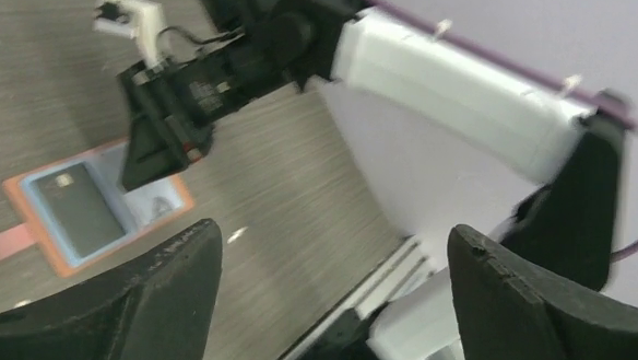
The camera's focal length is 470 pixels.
<question>How far does the hand have to reach forward to get level with the black VIP credit card?</question>
<answer>0.186 m</answer>
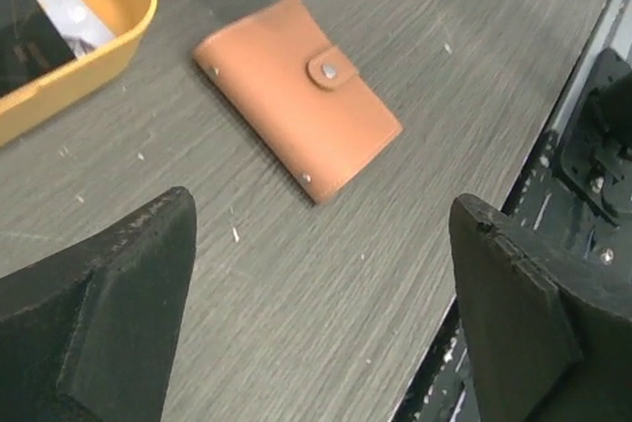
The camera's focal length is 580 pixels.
<question>How far does the hand have to reach forward to get level with the card holder at pixel (285,77)?</question>
<answer>0.141 m</answer>
